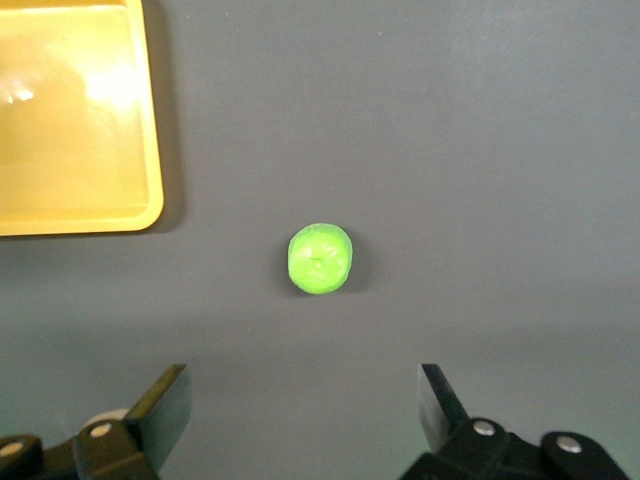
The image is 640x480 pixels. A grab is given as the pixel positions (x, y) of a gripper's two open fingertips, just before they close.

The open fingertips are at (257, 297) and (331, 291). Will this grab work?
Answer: No

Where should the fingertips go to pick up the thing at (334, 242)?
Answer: [[279, 254], [359, 262]]

